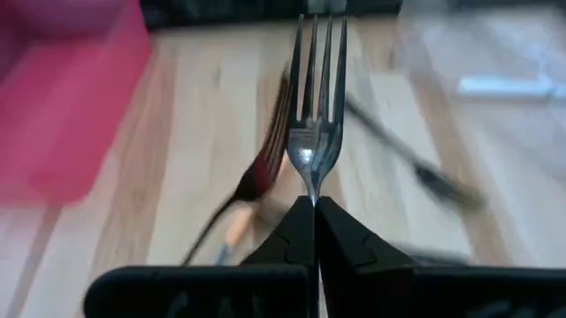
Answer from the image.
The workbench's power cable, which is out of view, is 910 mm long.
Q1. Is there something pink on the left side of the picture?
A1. Yes, there is.

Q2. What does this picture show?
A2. A black gripper holds a metal fork upright above a striped wooden surface, with other utensils and a pink object blurred behind it.

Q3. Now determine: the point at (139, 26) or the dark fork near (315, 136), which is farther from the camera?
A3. The point at (139, 26)

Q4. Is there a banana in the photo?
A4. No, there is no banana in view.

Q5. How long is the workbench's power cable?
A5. The power cable is 910 mm long.

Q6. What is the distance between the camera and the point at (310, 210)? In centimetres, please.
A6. 9.0 cm

